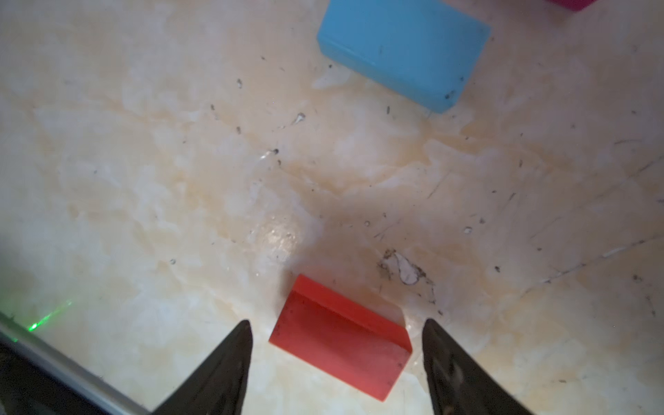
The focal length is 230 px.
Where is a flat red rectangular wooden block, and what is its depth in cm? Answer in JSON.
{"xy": [337, 341], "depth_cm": 10.6}
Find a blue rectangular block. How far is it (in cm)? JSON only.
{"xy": [402, 50], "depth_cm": 8.5}
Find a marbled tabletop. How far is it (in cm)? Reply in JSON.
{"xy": [144, 180], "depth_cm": 11.8}
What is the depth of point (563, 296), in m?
0.11
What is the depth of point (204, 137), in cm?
11.2
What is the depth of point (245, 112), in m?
0.11
